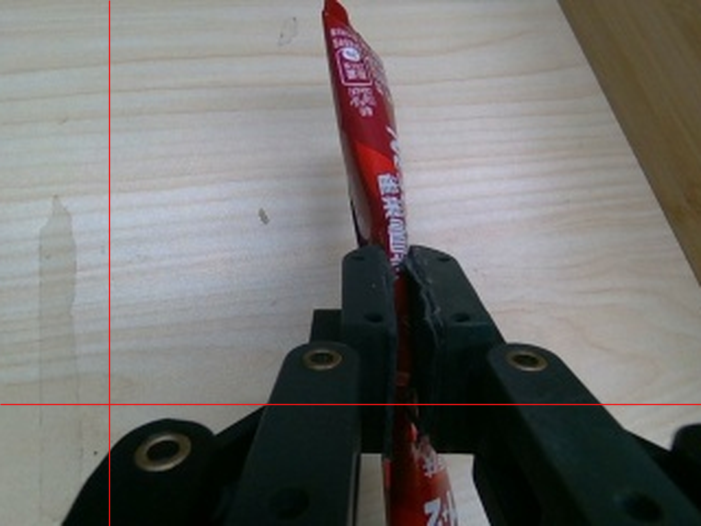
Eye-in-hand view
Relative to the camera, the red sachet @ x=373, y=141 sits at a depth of 0.108 metres.
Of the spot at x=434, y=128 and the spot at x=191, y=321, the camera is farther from the spot at x=434, y=128.
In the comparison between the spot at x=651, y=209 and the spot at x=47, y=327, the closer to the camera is the spot at x=47, y=327.
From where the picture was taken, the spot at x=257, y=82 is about 0.172 metres away.
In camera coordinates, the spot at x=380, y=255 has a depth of 0.098 metres.
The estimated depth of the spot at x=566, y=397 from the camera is 0.064 metres.
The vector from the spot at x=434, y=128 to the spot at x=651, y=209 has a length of 0.085 metres.
